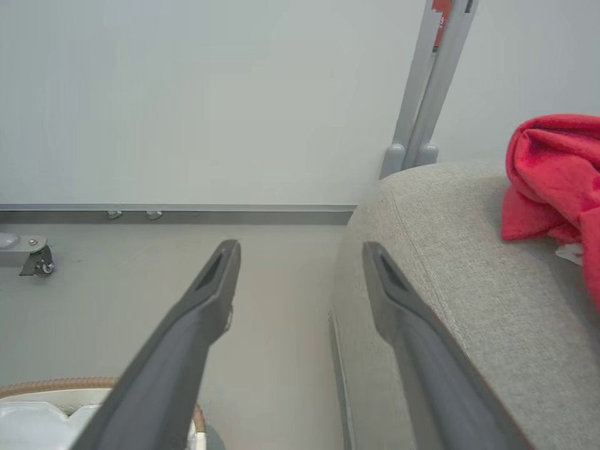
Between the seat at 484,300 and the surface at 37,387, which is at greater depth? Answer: The surface at 37,387.
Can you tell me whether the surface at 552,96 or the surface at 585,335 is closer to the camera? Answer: The surface at 585,335.
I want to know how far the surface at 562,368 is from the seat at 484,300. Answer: 5.5 centimetres.
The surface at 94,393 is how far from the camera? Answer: 33.3 centimetres.
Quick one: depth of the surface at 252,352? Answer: 49.8 centimetres.
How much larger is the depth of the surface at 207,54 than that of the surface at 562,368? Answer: 29.2 centimetres.
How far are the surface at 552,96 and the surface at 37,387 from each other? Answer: 86.5 centimetres.
